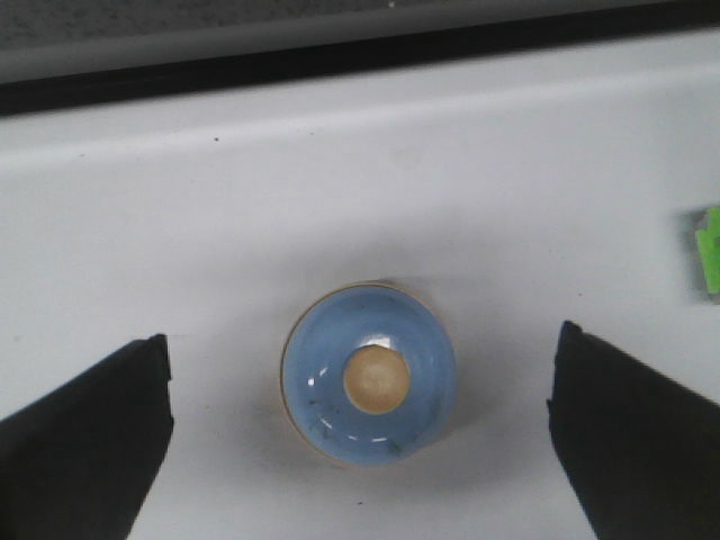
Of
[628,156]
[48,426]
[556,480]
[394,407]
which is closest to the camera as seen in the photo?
[48,426]

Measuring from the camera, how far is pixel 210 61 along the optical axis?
0.220 m

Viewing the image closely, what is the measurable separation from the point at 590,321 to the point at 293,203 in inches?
4.86

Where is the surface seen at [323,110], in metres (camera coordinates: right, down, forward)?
(-0.015, -0.054, 0.221)

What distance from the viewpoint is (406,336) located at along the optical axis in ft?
0.566

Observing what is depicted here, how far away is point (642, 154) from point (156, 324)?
0.202 m

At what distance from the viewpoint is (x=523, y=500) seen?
7.92 inches

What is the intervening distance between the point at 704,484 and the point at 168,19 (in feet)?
0.523

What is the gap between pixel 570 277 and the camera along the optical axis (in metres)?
0.216

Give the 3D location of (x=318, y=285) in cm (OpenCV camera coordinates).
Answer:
(-1.6, 1.5, 21.0)

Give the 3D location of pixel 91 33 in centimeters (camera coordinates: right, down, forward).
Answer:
(-7.5, -5.9, 15.6)

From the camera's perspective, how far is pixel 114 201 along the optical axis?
210 millimetres

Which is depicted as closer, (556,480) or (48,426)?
(48,426)

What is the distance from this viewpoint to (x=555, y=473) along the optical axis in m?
0.203

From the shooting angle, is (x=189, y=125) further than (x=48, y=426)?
Yes

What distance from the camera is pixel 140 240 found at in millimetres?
208

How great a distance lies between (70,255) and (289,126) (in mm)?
95

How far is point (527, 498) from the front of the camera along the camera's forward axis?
201 millimetres

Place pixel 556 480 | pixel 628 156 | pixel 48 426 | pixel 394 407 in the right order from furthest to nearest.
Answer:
pixel 628 156, pixel 556 480, pixel 394 407, pixel 48 426

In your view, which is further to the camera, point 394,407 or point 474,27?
point 474,27

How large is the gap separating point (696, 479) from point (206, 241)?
0.577 feet

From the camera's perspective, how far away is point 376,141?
221 mm

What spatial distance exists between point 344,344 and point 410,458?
0.200ft
